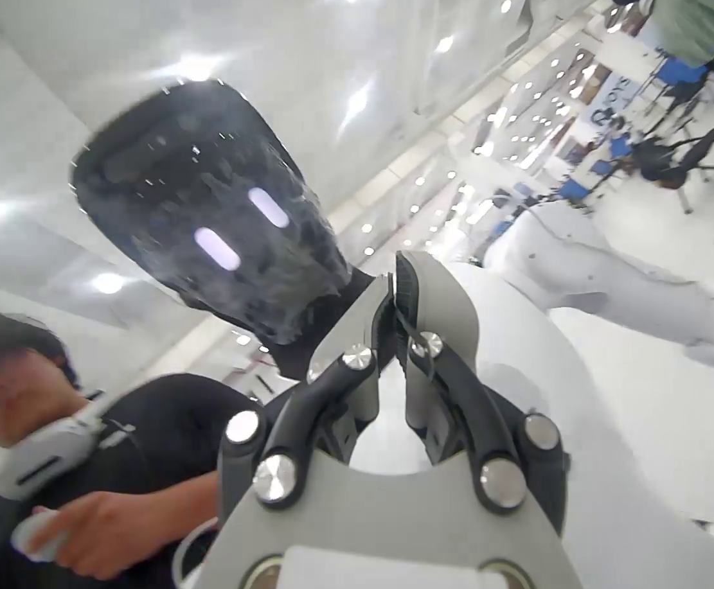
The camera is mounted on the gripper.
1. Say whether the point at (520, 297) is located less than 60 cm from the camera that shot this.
yes
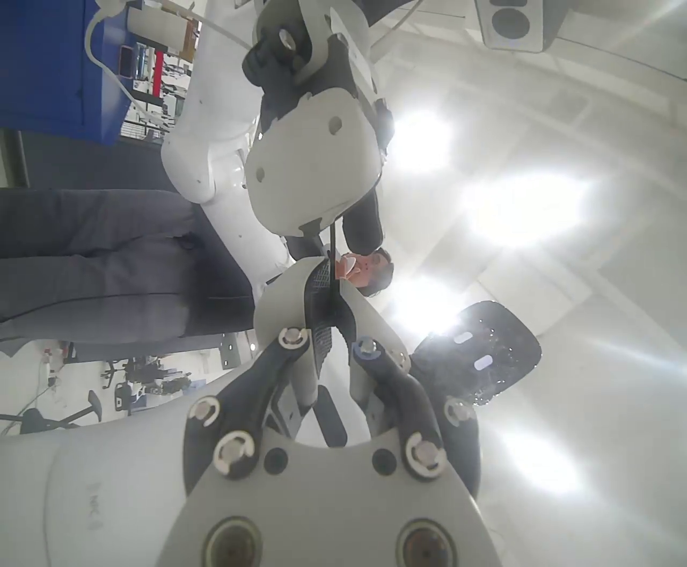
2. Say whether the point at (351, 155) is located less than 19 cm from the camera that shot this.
yes
